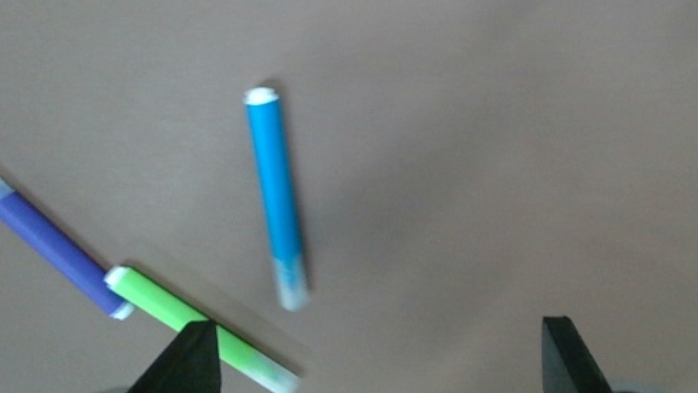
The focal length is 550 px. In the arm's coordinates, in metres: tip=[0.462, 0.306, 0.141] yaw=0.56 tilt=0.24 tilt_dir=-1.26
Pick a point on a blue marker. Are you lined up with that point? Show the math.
Blue marker: at (263, 104)
Spot straight below the gripper: (410, 148)
Gap right in the picture ~ -0.075 m
Gap up in the picture ~ 0.028 m
Picture right, in the arm's axes = (cos(yaw), sin(yaw)) = (cos(0.56), sin(0.56)) = (0.847, 0.531)
Picture up, in the arm's axes = (-sin(yaw), cos(yaw)) = (-0.531, 0.847)
Move = gap right * picture right + gap up * picture up = -0.075 * (0.847, 0.531) + 0.028 * (-0.531, 0.847) = (-0.078, -0.016) m
Goal = tip + move = (0.462, 0.306) + (-0.078, -0.016) = (0.384, 0.290) m
Distance to move = sqrt((-0.078)**2 + (-0.016)**2) = 0.080 m
Lined up (within 0.02 m)? 0.080 >= 0.02, so no
